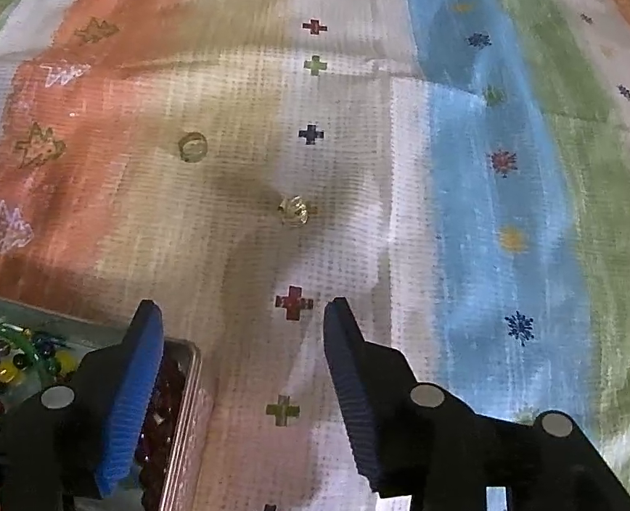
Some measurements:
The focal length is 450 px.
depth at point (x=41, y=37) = 30.2 cm
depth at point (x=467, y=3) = 36.0 cm
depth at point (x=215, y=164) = 27.2 cm
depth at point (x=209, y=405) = 20.6 cm
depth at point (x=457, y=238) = 26.7 cm
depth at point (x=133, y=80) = 27.8 cm
